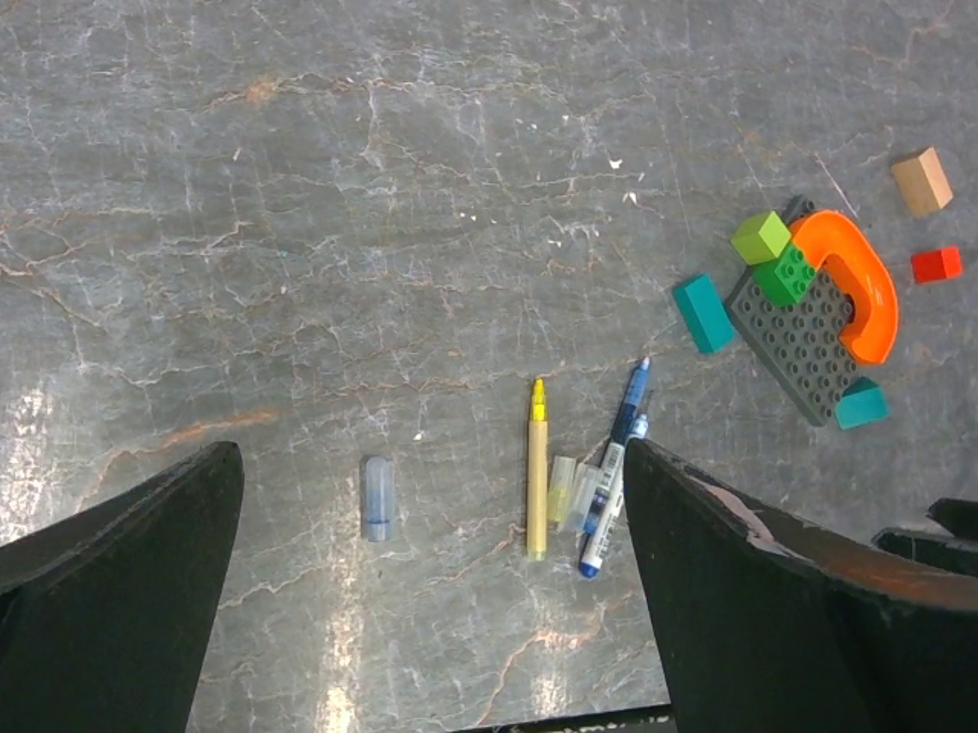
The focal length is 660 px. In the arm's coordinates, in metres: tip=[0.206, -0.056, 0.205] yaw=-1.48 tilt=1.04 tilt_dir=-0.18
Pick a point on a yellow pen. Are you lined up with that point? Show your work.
Yellow pen: pixel (538, 428)
Going straight down, the gripper lands at: (268, 441)
Offset right in the image: about 0.154 m
Offset up in the image: about 0.006 m
Image right, in the arm's axes = (cos(yaw), sin(yaw)) = (cos(-1.48), sin(-1.48)) = (0.091, -0.996)
Image up, in the arm's axes = (-sin(yaw), cos(yaw)) = (0.996, 0.091)
Move = offset right * image right + offset up * image up = 0.154 * (0.091, -0.996) + 0.006 * (0.996, 0.091) = (0.020, -0.153) m
Goal = tip + move = (0.206, -0.056) + (0.020, -0.153) = (0.226, -0.209) m
Length of the move = sqrt(0.020^2 + (-0.153)^2) = 0.154 m
Lined up (within 0.02 m)? 0.154 >= 0.02, so no
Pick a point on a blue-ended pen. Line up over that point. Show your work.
Blue-ended pen: pixel (641, 374)
Going straight down, the gripper lands at: (268, 441)
Offset right in the image: about 0.234 m
Offset up in the image: about 0.039 m
Image right, in the arm's axes = (cos(yaw), sin(yaw)) = (cos(-1.48), sin(-1.48)) = (0.091, -0.996)
Image up, in the arm's axes = (-sin(yaw), cos(yaw)) = (0.996, 0.091)
Move = offset right * image right + offset up * image up = 0.234 * (0.091, -0.996) + 0.039 * (0.996, 0.091) = (0.060, -0.230) m
Goal = tip + move = (0.206, -0.056) + (0.060, -0.230) = (0.266, -0.286) m
Length of the move = sqrt(0.060^2 + (-0.230)^2) = 0.238 m
Already lined up (within 0.02 m)? 0.238 >= 0.02, so no
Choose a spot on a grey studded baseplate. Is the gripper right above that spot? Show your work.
Grey studded baseplate: pixel (790, 335)
Going straight down, the gripper lands at: (268, 441)
Offset right in the image: about 0.372 m
Offset up in the image: about 0.072 m
Image right, in the arm's axes = (cos(yaw), sin(yaw)) = (cos(-1.48), sin(-1.48)) = (0.091, -0.996)
Image up, in the arm's axes = (-sin(yaw), cos(yaw)) = (0.996, 0.091)
Move = offset right * image right + offset up * image up = 0.372 * (0.091, -0.996) + 0.072 * (0.996, 0.091) = (0.106, -0.364) m
Goal = tip + move = (0.206, -0.056) + (0.106, -0.364) = (0.312, -0.420) m
Length of the move = sqrt(0.106^2 + (-0.364)^2) = 0.379 m
Lined up (within 0.02 m)? 0.379 >= 0.02, so no
